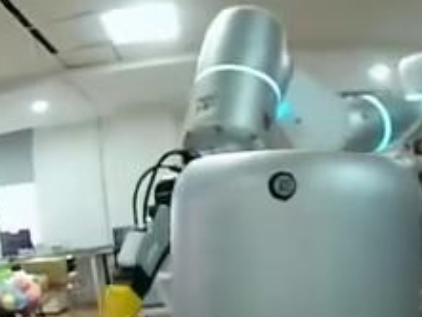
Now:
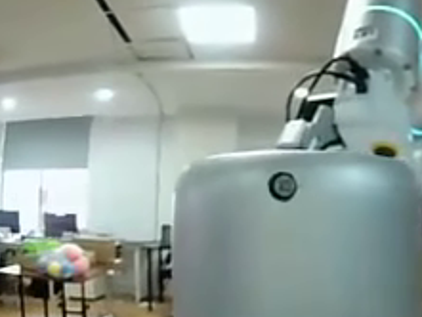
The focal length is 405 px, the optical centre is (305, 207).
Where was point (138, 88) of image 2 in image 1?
[72, 95]
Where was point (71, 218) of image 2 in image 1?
[25, 234]
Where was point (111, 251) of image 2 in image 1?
[63, 268]
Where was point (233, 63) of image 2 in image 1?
[161, 59]
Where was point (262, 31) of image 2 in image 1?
[185, 24]
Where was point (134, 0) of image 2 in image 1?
[55, 12]
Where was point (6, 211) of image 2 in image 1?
out of view
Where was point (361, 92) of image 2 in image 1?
hidden
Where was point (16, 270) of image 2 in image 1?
out of view
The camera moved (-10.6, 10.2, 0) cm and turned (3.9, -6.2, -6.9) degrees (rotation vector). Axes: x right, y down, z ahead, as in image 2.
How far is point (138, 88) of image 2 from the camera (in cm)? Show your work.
Same point in image 1: (72, 95)
Lens distortion: too large to triangulate
Depth by eye ~ 413.0 cm
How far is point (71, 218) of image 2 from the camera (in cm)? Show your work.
Same point in image 1: (25, 234)
Lens distortion: too large to triangulate
Depth by eye ~ 449.8 cm
